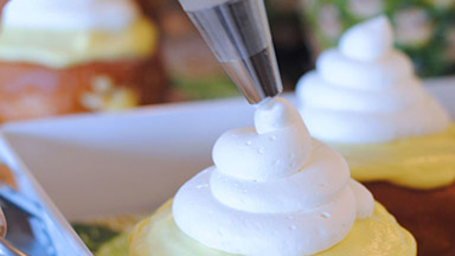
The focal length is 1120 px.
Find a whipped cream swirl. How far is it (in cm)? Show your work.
Position in the image: (273, 191)
Endpoints: (173, 203), (363, 186)
Apparent size = sqrt((363 - 173)**2 + (203 - 186)**2) = 191 px
Actual size ~ 5.7 cm
Depth = focal length * actual size / apparent size = 1120 * 5.7 / 191 = 33.4 cm
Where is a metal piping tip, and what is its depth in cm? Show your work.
Position in the image: (242, 44)
Endpoints: (224, 2), (267, 96)
Apparent size = sqrt((267 - 224)**2 + (96 - 2)**2) = 103 px
Actual size ~ 2.9 cm
Depth = focal length * actual size / apparent size = 1120 * 2.9 / 103 = 31.5 cm
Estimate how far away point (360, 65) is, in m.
0.434
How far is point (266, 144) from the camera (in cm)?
33.4
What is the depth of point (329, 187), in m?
0.335
